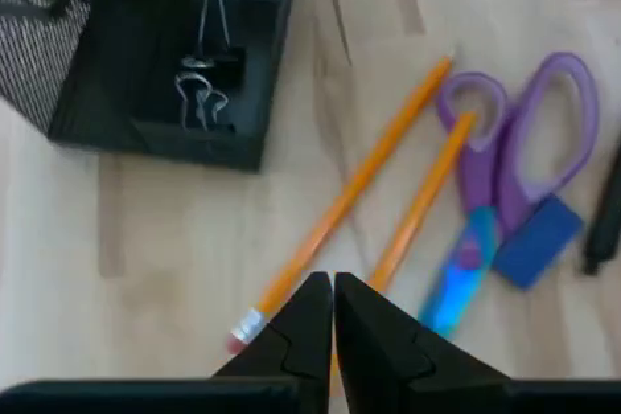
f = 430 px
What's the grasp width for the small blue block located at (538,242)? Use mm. 20 mm
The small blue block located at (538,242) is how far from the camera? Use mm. 193 mm
